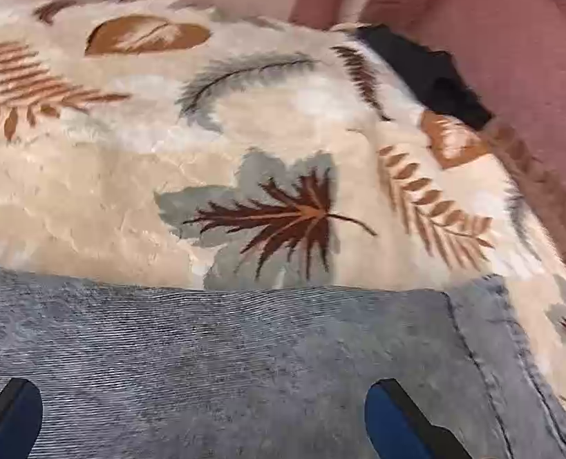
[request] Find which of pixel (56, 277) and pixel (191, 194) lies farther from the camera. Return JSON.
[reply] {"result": "pixel (191, 194)"}
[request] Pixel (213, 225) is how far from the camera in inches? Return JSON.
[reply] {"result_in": 9.5}
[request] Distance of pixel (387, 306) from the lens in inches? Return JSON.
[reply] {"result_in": 9.7}
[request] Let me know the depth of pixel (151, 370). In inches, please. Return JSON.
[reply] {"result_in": 6.5}
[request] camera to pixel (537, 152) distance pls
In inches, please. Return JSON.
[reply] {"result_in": 21.3}
